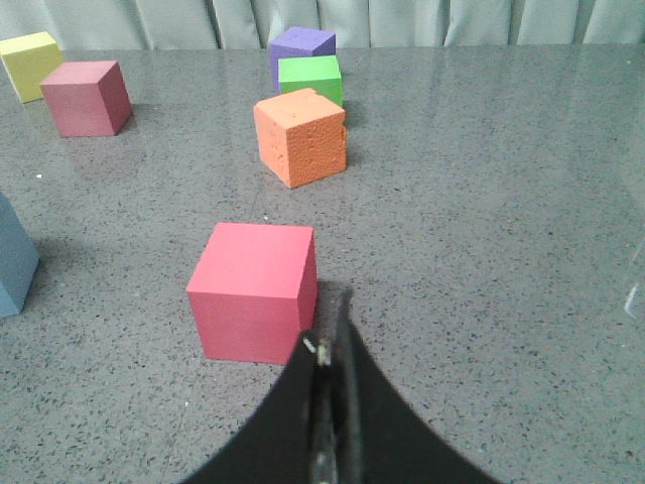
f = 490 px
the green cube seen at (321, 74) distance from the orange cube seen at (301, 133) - 10.9 centimetres.
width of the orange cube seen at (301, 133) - 8.4 centimetres.
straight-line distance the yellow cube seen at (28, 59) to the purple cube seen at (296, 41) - 32.1 centimetres.
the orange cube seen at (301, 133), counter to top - 6.1 centimetres.
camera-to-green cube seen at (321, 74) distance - 49.6 centimetres.
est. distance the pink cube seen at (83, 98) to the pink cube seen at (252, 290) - 35.9 centimetres.
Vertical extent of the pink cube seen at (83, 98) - 6.1 centimetres.
